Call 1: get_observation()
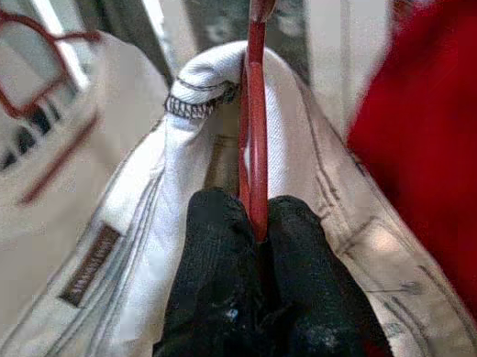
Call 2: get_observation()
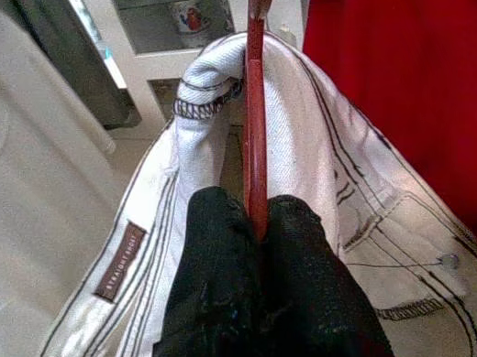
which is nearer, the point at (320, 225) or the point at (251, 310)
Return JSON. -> {"answer": "point at (251, 310)"}
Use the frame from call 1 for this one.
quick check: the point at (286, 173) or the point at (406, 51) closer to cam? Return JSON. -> {"answer": "point at (286, 173)"}
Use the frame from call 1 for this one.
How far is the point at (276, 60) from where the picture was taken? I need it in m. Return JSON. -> {"answer_m": 0.123}
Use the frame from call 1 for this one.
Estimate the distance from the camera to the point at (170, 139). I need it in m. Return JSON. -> {"answer_m": 0.137}
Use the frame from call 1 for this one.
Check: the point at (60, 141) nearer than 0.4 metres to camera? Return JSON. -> {"answer": true}
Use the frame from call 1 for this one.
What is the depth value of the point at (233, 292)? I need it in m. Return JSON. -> {"answer_m": 0.062}
